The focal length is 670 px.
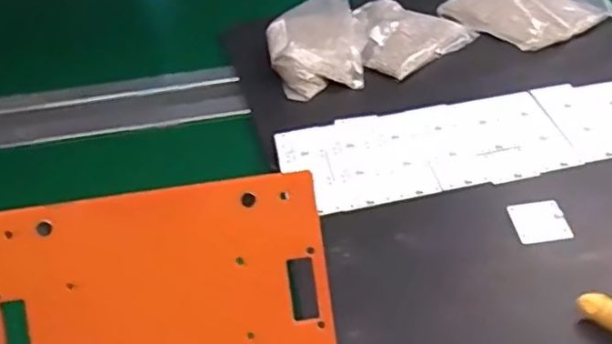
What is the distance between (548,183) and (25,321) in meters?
0.455

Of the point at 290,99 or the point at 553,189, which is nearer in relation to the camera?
the point at 553,189

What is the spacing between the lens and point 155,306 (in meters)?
0.329

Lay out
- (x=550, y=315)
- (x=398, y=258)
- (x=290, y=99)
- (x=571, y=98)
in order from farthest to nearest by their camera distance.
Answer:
(x=290, y=99)
(x=571, y=98)
(x=398, y=258)
(x=550, y=315)

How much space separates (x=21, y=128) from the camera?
0.827 meters

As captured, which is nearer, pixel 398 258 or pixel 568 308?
pixel 568 308

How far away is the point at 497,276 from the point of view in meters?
0.532

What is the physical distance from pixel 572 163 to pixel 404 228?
183 millimetres

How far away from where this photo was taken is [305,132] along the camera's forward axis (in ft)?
2.323

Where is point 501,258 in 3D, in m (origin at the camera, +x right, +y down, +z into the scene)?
(0.161, 0.072, 0.544)

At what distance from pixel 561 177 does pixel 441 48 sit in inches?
10.78

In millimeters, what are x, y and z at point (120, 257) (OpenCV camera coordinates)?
(-87, 40, 329)

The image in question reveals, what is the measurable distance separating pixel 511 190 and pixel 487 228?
0.186 feet

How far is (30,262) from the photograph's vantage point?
330mm

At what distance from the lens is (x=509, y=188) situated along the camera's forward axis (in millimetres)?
608

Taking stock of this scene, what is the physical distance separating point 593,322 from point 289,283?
0.887 ft

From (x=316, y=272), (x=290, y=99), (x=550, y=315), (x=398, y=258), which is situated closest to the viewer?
(x=316, y=272)

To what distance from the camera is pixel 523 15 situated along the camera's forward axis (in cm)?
82.5

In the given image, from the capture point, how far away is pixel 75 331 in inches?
12.96

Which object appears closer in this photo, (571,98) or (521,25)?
(571,98)

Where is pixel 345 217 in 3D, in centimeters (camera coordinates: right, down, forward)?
(3.6, 4.1, 60.8)

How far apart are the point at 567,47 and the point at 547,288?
1.262 ft

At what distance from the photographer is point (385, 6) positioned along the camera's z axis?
91.4 cm
